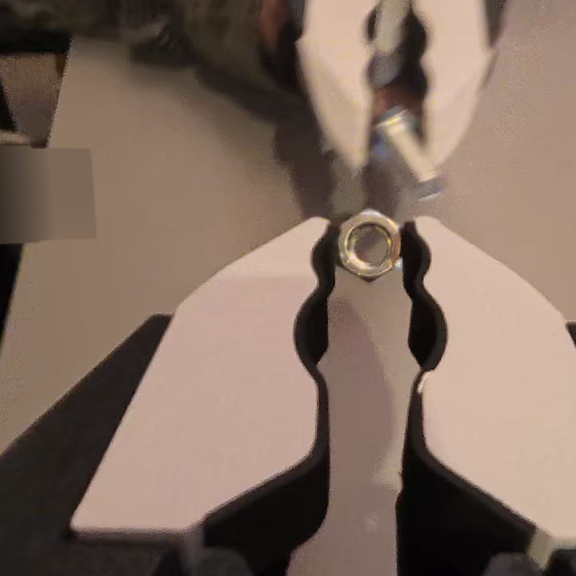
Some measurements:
**Question:** Of the two, the silver hex nut near x=368, y=247 and the bolt near x=407, y=151, which is closest to the camera?
**Answer:** The silver hex nut

**Question:** Which is at a greater distance from the camera, the spot at x=175, y=490 or the spot at x=378, y=556?
**Answer:** The spot at x=378, y=556

**Question:** Estimate the distance between the camera and the spot at x=395, y=352.
**Answer:** 0.31 m

**Question:** Nearer to camera: the spot at x=100, y=507, or the spot at x=346, y=463?
**Answer:** The spot at x=100, y=507

**Question:** What distance separates the spot at x=346, y=463 from the bolt near x=407, y=151?
**Answer:** 0.17 m

**Question:** Camera-to-spot at x=445, y=523 range?
**Answer:** 0.07 m

**Question:** Range to the spot at x=538, y=95?
**Answer:** 0.36 m

